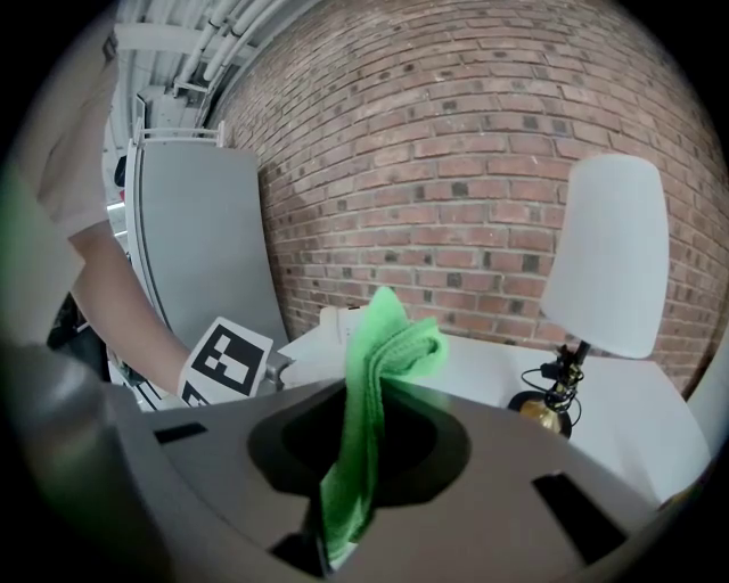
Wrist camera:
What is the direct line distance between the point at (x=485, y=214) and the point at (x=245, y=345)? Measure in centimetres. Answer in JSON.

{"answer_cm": 51.3}

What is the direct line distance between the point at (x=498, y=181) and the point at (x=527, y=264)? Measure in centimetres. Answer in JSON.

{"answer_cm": 21.5}

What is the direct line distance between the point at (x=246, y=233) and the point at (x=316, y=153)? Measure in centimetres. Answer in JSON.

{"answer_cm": 44.3}

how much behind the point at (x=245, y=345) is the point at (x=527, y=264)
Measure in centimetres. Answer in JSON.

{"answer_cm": 19.6}

